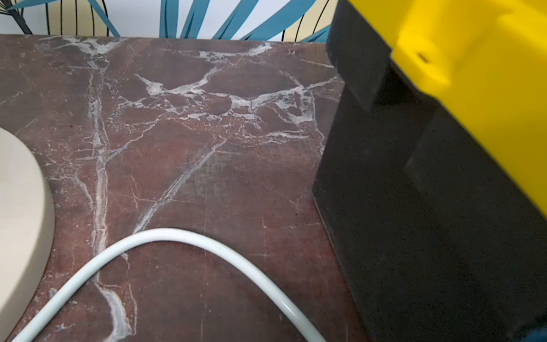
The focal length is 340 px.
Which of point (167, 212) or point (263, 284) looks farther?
point (167, 212)

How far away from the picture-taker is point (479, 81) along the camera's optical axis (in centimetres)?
10.2

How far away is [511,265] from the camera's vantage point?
98mm

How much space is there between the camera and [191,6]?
399mm

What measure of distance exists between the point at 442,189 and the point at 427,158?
0.011 meters

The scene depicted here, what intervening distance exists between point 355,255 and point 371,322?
0.032 m

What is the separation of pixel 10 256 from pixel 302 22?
0.400 m

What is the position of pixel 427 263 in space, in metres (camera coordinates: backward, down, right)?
(-0.136, 0.031, 0.054)

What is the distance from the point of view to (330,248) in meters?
0.232

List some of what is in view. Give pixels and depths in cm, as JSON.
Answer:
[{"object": "yellow toolbox", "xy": [514, 112], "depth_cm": 9.4}]

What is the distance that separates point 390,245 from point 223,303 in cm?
9.5

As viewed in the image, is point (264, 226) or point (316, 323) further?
point (264, 226)

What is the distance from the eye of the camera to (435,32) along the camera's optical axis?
12.0cm

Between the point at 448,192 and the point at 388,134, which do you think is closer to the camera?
the point at 448,192

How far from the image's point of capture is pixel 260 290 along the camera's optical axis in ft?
0.667

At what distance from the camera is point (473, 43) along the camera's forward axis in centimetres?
10.8

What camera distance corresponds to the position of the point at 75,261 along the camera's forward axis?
0.191 m

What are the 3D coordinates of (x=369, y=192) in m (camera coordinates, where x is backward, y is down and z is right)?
(-0.173, 0.010, 0.043)
